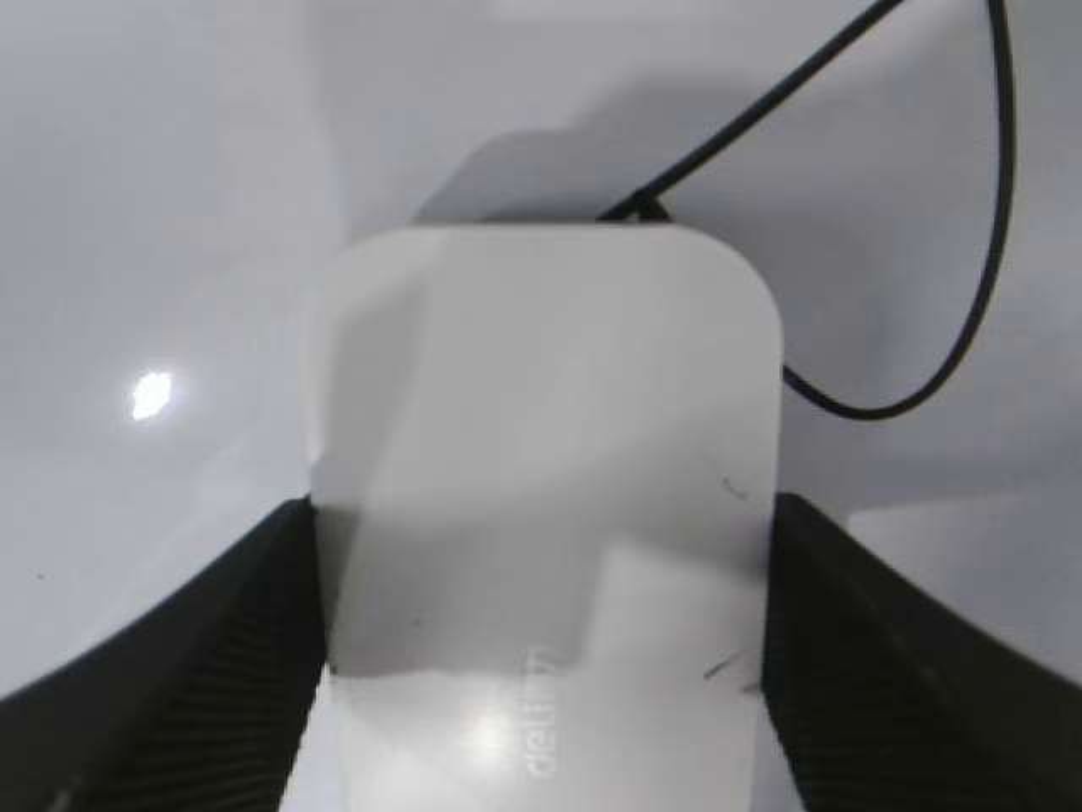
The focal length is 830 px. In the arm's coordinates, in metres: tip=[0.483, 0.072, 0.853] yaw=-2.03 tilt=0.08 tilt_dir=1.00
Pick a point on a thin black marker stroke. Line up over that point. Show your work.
Thin black marker stroke: at (972, 327)
Where the gripper would land: (536, 549)
Offset right in the image ≈ 0.068 m
Offset up in the image ≈ 0.025 m
Image right, in the arm's axes = (cos(yaw), sin(yaw)) = (cos(-2.03), sin(-2.03)) = (-0.443, -0.896)
Image up, in the arm's axes = (-sin(yaw), cos(yaw)) = (0.896, -0.443)
Move = offset right * image right + offset up * image up = 0.068 * (-0.443, -0.896) + 0.025 * (0.896, -0.443) = (-0.008, -0.072) m
Target = tip + move = (0.483, 0.072) + (-0.008, -0.072) = (0.475, 0.000) m
Distance to move = sqrt((-0.008)^2 + (-0.072)^2) = 0.072 m
Lined up before the move (within 0.02 m)? 0.072 >= 0.02, so no
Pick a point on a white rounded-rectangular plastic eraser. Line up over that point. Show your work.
White rounded-rectangular plastic eraser: at (551, 491)
Where the gripper would land: (536, 549)
Offset right in the image ≈ 0.002 m
Offset up in the image ≈ 0.013 m
Image right, in the arm's axes = (cos(yaw), sin(yaw)) = (cos(-2.03), sin(-2.03)) = (-0.443, -0.896)
Image up, in the arm's axes = (-sin(yaw), cos(yaw)) = (0.896, -0.443)
Move = offset right * image right + offset up * image up = 0.002 * (-0.443, -0.896) + 0.013 * (0.896, -0.443) = (0.011, -0.008) m
Target = tip + move = (0.483, 0.072) + (0.011, -0.008) = (0.494, 0.064) m
Distance to move = sqrt(0.011^2 + (-0.008)^2) = 0.014 m
Lined up before the move (within 0.02 m)? 0.014 < 0.02, so yes
